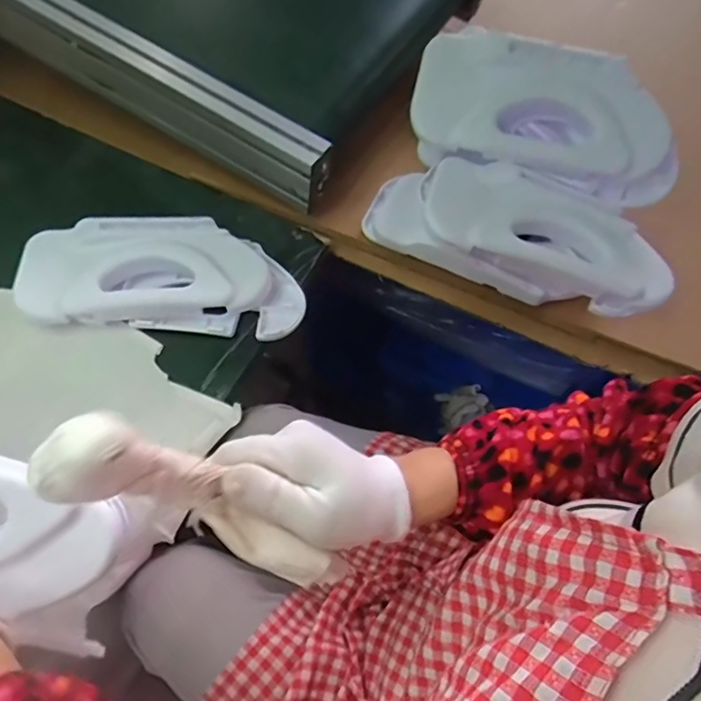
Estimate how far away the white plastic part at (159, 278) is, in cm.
54.8
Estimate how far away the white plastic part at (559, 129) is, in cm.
53.5
